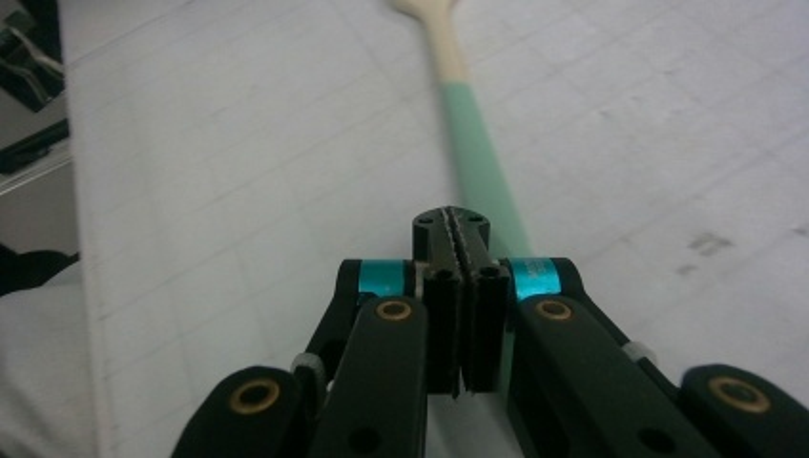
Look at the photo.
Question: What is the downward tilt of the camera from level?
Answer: approx. 61 degrees

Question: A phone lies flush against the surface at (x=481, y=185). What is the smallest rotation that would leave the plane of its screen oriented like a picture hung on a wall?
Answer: approx. 90 degrees

